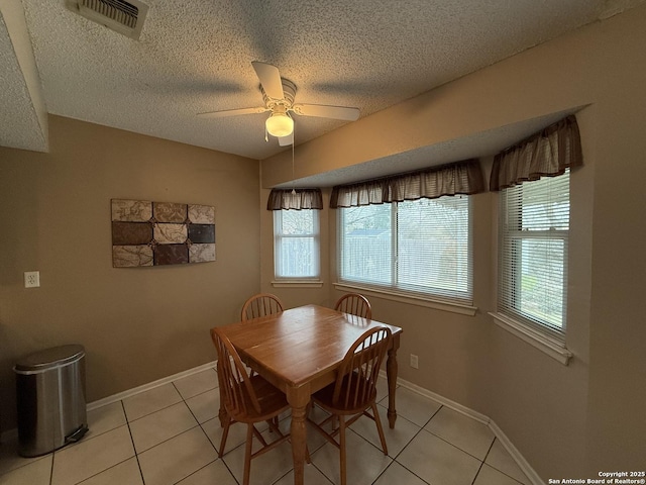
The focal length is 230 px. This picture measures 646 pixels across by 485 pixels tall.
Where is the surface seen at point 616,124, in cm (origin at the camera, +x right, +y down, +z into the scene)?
(128, -51, 103)

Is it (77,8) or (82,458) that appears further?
(82,458)

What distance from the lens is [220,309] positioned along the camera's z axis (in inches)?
108

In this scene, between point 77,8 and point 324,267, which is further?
point 324,267

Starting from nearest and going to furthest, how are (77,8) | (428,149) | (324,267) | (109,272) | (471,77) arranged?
(77,8) < (471,77) < (428,149) < (109,272) < (324,267)

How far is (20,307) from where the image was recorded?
1.74 m

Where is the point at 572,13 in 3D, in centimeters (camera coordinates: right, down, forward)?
(109, -100, 103)

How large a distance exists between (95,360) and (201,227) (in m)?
1.44

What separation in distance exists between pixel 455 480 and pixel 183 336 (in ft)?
8.37

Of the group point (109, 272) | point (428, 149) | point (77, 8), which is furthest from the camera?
point (109, 272)

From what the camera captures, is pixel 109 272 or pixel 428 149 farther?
pixel 109 272

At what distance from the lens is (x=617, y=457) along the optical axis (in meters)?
1.04

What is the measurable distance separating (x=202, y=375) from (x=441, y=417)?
2.35 metres

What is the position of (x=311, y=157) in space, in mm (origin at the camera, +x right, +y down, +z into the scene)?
(-118, -864, 2379)

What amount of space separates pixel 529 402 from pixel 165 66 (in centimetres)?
296

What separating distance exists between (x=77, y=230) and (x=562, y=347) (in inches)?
135

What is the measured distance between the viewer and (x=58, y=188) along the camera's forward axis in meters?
1.86

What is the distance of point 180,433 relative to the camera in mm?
1749

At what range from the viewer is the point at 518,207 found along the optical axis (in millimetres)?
1672

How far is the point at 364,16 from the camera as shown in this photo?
40.8 inches

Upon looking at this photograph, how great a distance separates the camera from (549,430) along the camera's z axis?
132 cm

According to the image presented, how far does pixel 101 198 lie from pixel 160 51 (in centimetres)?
149

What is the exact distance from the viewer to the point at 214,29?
1095 millimetres
